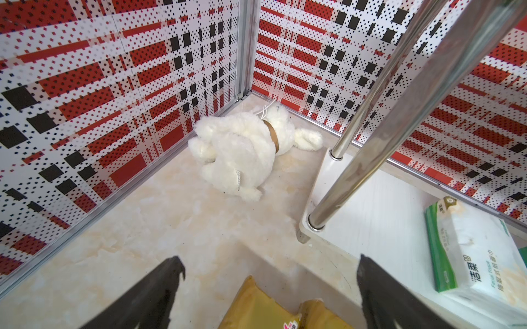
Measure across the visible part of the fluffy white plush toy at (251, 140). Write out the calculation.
Physical size: about 21.4 cm
Edges: (205, 180), (287, 111)
Apparent size = sqrt((287 - 205)^2 + (180 - 111)^2) = 107 px
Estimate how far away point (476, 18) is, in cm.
10.1
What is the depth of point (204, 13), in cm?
37.8
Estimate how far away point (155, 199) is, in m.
0.337
